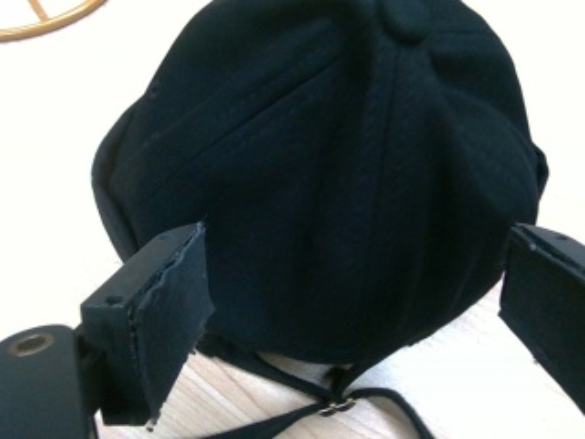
> What's the camera depth reading for pixel <141, 348>? No need to be exact.
68 mm
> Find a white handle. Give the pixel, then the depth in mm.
Not in this picture
> Give an estimate of the distance between pixel <563, 256> and the black cap located at <329, 174>. No need to be exact.
65 mm
